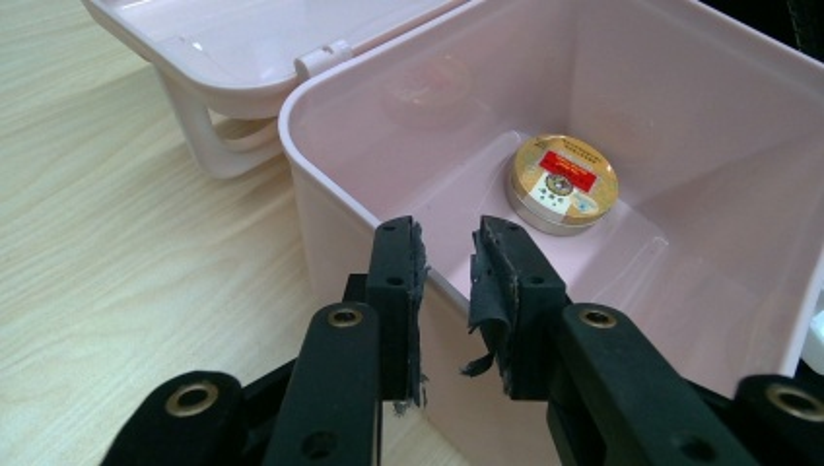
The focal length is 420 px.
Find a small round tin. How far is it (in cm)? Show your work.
Location: (562, 187)
Edge pixels: (522, 146), (596, 220)
Size in the image = sqrt((596 - 522)^2 + (220 - 146)^2) = 105 px
Real size ≈ 6.8 cm
Distance = focal length * real size / size in the image = 420 * 6.8 / 105 = 27.2 cm
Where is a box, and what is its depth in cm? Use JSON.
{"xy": [642, 76], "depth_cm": 24.3}
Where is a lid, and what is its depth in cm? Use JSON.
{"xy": [232, 43], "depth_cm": 20.1}
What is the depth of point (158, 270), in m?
0.228
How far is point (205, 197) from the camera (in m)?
0.257
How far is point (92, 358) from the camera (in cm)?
20.1
